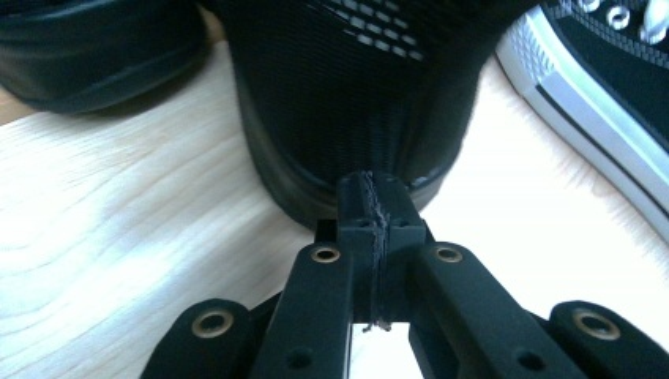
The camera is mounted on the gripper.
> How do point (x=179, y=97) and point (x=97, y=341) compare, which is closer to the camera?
point (x=97, y=341)
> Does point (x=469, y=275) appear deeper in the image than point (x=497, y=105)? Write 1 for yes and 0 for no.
0
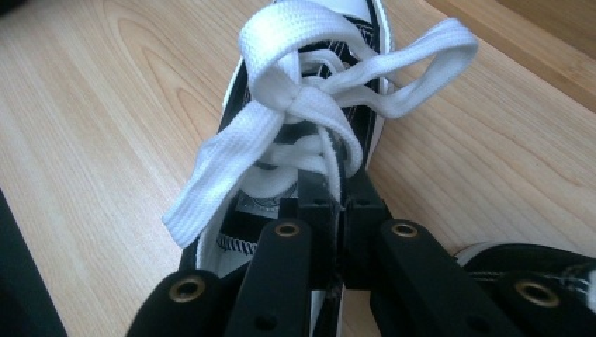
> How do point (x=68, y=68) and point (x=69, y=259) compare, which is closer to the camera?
point (x=69, y=259)
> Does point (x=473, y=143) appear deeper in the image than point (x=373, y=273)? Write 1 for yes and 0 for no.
1
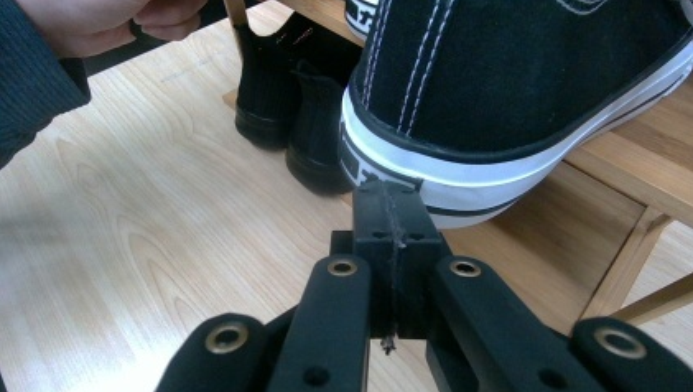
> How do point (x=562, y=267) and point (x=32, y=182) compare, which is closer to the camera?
point (x=562, y=267)
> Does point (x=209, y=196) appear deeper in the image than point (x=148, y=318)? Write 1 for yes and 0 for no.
1
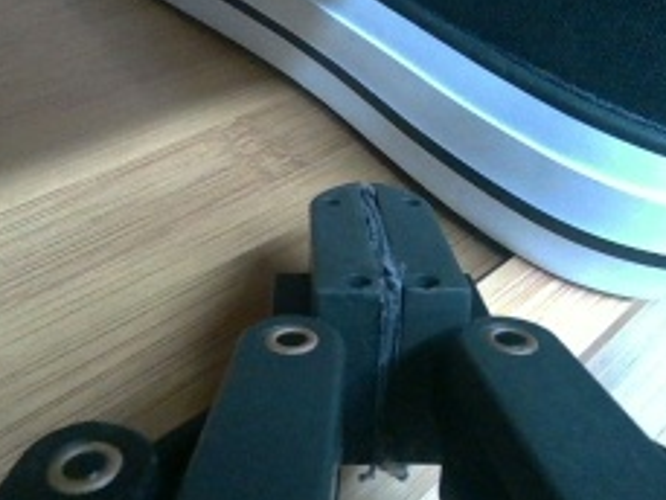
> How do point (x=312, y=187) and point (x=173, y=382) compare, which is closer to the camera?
point (x=173, y=382)
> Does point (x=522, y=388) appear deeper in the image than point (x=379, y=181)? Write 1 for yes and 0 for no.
0
